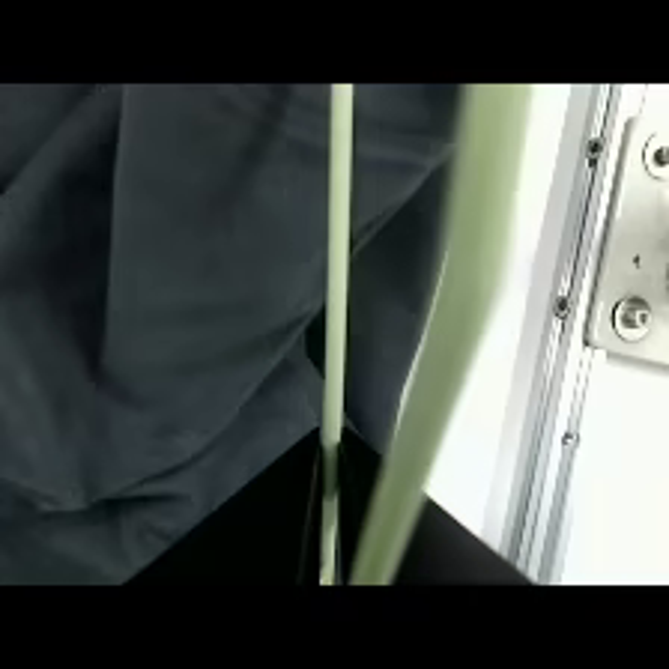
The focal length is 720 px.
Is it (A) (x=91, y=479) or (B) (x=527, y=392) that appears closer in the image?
(A) (x=91, y=479)

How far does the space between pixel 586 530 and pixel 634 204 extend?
0.463ft

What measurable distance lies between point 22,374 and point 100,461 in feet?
0.113

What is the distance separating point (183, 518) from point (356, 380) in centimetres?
7.7

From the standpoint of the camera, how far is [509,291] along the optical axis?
0.966ft

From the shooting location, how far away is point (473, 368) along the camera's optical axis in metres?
0.291

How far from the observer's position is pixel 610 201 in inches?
11.80

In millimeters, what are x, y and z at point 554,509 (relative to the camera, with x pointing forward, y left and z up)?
(304, -103, -69)

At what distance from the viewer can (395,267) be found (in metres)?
0.258

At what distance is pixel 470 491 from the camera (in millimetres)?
295

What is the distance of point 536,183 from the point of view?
0.972ft

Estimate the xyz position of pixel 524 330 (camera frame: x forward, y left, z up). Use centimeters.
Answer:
(29.8, -8.8, 0.7)

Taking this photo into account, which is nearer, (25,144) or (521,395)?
(25,144)

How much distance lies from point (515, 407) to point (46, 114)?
0.679 feet

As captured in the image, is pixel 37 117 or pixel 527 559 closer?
pixel 37 117

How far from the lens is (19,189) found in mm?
202

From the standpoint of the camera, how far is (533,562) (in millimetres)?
302

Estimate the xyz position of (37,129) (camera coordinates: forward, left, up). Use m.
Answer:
(0.203, 0.078, 0.061)

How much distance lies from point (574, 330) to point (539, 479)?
6.4 cm

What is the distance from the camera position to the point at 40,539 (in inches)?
9.09

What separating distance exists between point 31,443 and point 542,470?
0.202 metres
